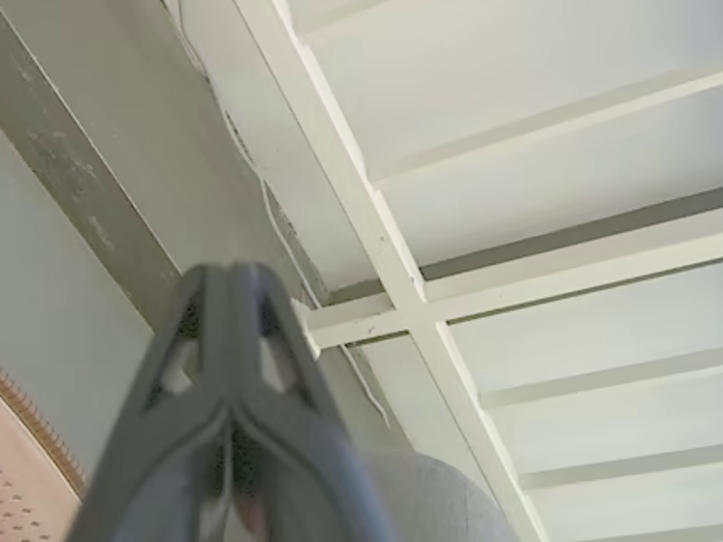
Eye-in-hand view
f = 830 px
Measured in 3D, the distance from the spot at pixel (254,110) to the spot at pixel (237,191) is 11.4 cm.
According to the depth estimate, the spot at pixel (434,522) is 70.2 cm from the camera.
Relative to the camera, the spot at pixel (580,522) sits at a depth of 135.6 cm.
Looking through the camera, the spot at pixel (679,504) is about 132.4 cm away.
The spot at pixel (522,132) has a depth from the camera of 90.5 cm.
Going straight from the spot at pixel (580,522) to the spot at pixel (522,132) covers 71.2 cm.
